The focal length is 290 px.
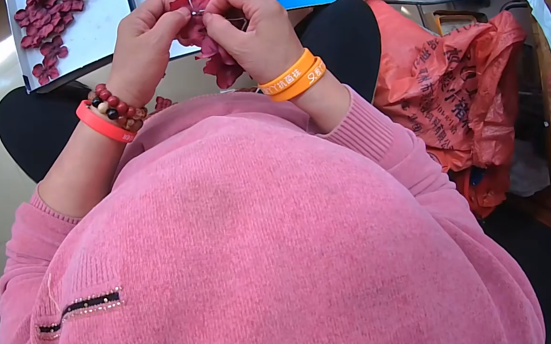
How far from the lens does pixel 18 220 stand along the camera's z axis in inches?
8.02

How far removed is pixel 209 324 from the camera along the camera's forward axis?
0.121 meters

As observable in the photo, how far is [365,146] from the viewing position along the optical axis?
10.93 inches

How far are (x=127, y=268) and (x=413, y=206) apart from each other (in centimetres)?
16.5

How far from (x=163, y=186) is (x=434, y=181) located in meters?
0.273

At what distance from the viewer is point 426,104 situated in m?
0.665

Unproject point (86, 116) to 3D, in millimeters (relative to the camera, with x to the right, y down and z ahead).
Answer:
(-168, -54, 222)

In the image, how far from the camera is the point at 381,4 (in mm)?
740

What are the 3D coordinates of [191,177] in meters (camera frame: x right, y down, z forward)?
(-0.046, 0.003, 0.157)

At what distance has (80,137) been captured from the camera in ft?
0.737

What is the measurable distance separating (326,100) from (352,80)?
0.806 ft

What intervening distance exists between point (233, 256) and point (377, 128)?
20.0 cm

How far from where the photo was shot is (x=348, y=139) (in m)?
0.275

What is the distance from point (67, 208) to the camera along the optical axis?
22.0cm

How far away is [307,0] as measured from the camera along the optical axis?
0.462 meters

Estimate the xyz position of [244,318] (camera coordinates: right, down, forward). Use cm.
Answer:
(-1.2, 6.6, 12.0)
